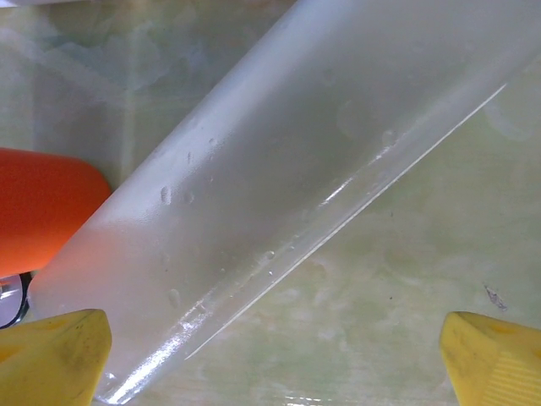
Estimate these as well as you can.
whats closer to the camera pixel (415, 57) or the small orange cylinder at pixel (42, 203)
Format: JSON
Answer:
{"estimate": "pixel (415, 57)"}
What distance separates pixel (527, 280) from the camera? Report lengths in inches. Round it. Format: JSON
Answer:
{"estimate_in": 5}
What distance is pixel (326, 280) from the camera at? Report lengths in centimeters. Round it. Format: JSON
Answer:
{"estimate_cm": 14}
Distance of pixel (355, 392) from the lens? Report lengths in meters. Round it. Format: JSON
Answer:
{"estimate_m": 0.14}
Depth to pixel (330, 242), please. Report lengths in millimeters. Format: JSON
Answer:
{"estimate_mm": 141}
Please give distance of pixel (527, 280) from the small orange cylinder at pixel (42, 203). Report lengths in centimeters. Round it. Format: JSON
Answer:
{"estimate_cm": 19}
